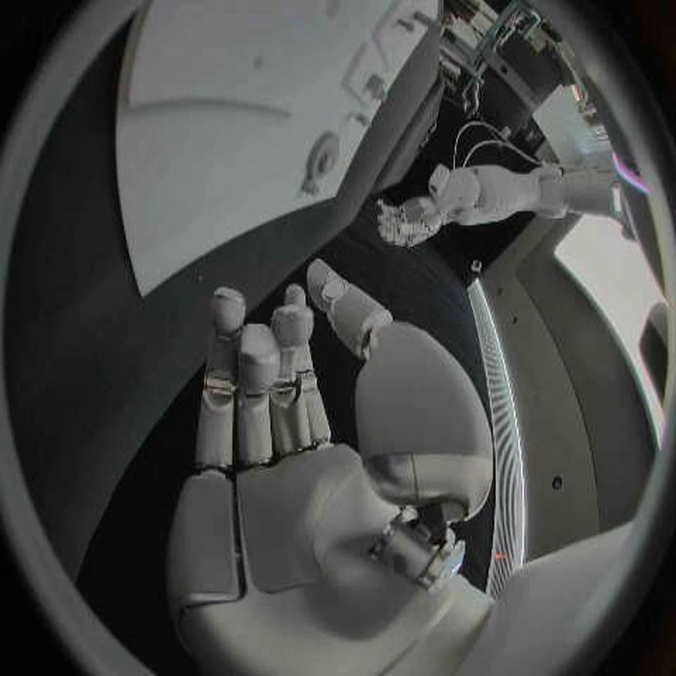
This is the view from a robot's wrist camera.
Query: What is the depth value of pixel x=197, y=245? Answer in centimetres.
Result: 13.8 centimetres
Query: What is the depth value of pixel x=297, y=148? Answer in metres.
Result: 0.173 metres
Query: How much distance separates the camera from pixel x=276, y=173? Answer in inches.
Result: 6.9 inches
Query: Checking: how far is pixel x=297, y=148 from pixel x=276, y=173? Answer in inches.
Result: 1.4 inches
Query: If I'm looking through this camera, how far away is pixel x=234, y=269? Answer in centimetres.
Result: 22.6 centimetres
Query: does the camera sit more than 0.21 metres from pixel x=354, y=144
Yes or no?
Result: yes
